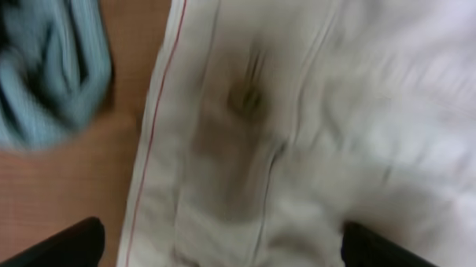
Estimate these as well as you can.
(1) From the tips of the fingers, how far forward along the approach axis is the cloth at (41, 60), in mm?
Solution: 37
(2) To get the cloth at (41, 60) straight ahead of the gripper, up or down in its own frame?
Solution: up
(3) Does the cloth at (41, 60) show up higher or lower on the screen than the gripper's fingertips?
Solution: higher
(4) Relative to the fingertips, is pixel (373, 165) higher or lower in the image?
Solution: higher
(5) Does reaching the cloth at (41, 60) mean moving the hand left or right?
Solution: left
